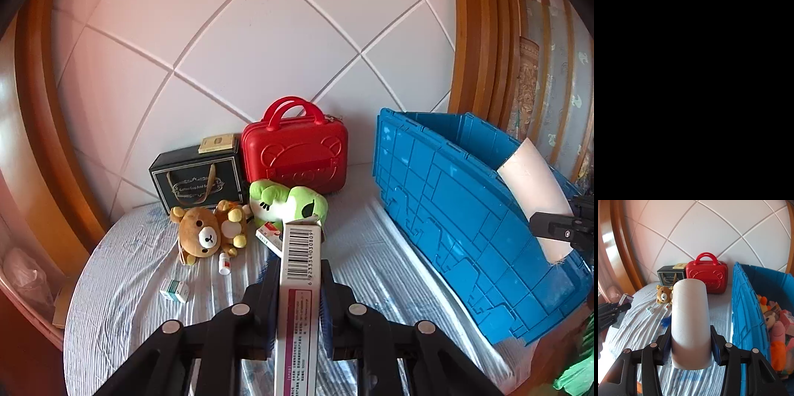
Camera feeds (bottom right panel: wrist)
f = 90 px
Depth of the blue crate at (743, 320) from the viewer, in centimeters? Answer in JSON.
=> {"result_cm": 24.4}
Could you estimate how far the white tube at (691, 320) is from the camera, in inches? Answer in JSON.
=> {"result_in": 3.5}
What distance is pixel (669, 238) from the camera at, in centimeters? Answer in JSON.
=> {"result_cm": 64.9}
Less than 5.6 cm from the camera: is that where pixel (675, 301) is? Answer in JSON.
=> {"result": false}
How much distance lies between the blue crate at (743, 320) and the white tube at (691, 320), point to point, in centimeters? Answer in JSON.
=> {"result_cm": 21.8}
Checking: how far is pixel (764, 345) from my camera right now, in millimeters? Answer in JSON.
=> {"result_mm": 122}
